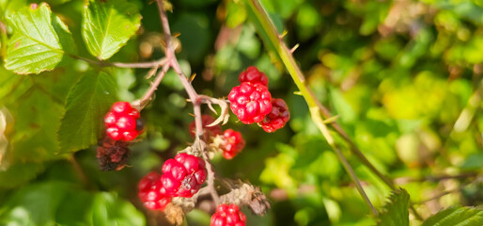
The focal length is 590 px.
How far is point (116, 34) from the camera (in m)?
0.189
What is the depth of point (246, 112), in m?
0.176
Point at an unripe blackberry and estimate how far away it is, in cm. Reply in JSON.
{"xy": [183, 175], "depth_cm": 17.4}
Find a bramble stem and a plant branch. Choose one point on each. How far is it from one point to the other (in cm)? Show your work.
Bramble stem: at (153, 87), depth ≈ 18.7 cm
Plant branch: at (340, 155), depth ≈ 20.1 cm
Gap across the image ≈ 6.5 cm
Depth gap = 20.1 − 18.7 = 1.4 cm
Total distance = √(gap across the image² + depth gap²) = √(6.5² + 1.4²) = 6.6 cm
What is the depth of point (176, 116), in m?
0.254
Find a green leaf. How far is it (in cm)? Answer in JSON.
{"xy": [85, 111], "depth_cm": 18.8}
